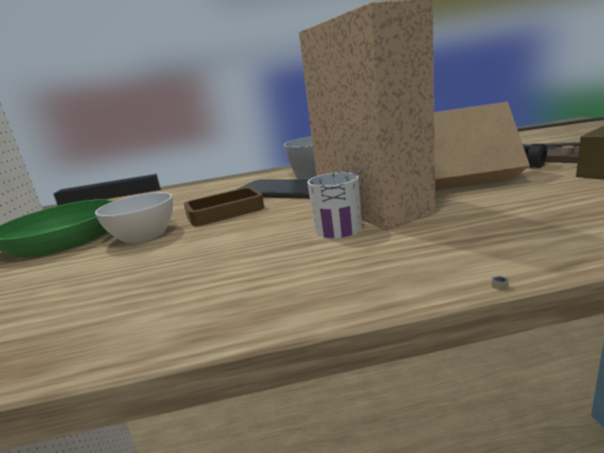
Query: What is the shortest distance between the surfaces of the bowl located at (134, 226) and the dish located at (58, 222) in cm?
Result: 1 cm
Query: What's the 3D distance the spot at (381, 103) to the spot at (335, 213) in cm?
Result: 11 cm
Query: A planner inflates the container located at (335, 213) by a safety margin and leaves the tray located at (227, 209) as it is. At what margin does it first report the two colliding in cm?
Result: 11 cm
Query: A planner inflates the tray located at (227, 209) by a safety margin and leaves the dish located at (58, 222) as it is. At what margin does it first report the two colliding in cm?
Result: 9 cm
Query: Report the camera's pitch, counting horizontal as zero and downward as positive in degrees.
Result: 20°
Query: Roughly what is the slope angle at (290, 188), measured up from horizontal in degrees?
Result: 1°
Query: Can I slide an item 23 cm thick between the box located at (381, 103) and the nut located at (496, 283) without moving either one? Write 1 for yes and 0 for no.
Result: 0
